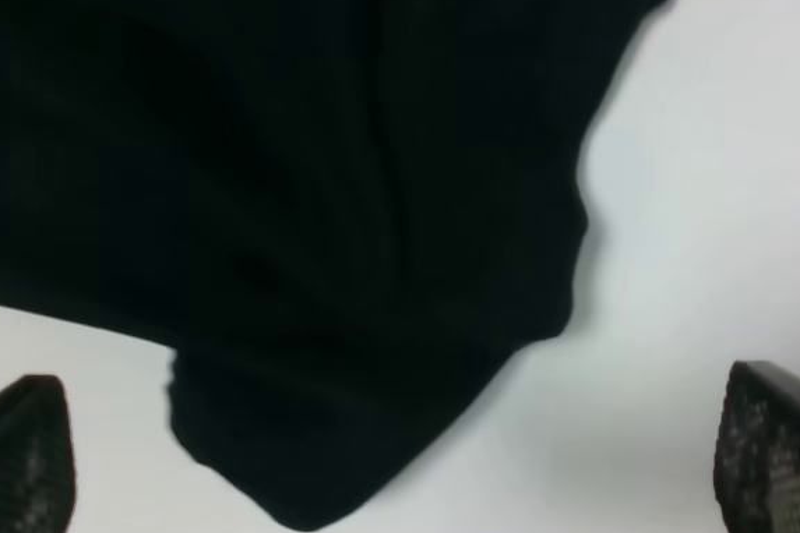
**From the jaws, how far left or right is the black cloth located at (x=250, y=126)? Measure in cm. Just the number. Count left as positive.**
+3.8

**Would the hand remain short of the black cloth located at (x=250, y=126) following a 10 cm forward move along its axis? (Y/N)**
Y

